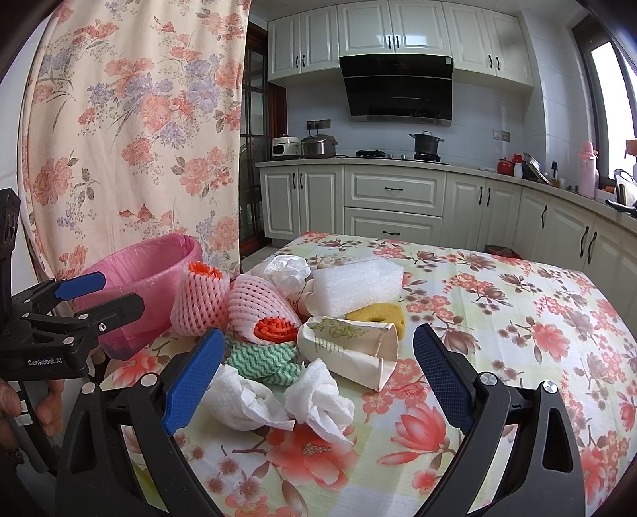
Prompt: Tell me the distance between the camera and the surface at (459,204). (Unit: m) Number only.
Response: 1.44

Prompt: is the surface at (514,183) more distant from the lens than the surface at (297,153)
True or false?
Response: false

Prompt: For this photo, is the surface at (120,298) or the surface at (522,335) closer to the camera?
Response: surface at (120,298)

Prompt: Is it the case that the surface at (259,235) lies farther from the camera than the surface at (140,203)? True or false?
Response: true

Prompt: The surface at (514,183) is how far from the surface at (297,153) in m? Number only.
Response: 1.80

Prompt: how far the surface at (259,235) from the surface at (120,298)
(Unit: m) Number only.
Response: 2.29

